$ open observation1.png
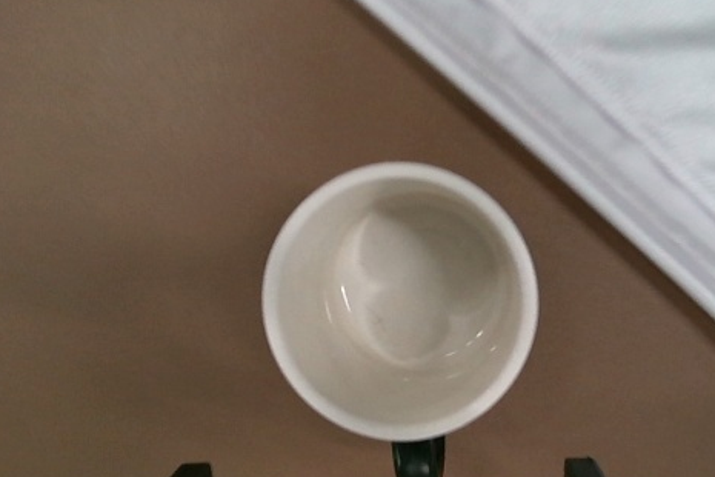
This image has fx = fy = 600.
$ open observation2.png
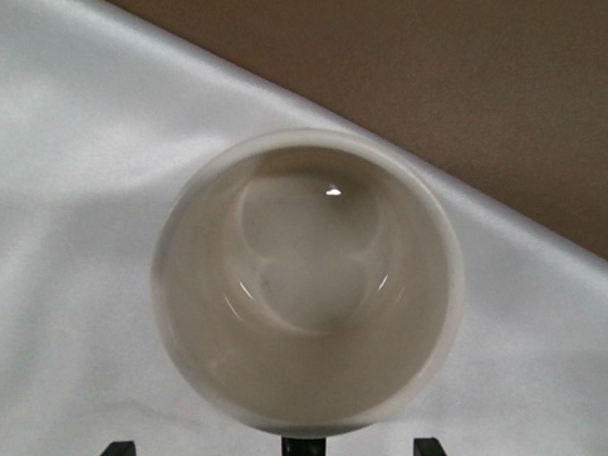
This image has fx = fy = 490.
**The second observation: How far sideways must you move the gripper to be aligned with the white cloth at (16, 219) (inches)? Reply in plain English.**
With respect to the gripper tips, the lateral displacement of the white cloth at (16, 219) is 5.0 in to the left.

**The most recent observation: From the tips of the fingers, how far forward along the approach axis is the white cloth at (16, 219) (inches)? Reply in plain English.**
Along the gripper's pointing direction, the white cloth at (16, 219) lies ahead of the fingertips by 3.0 in.

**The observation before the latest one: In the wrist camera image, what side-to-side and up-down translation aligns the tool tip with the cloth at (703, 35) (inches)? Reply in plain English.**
The end effector points straight at the cloth at (703, 35) after shifting 5.4 in to the right and 5.7 in up.

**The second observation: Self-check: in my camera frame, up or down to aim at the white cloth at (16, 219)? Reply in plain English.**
As shown by the wrist cam, the gripper reaches the white cloth at (16, 219) in aim by moving up.

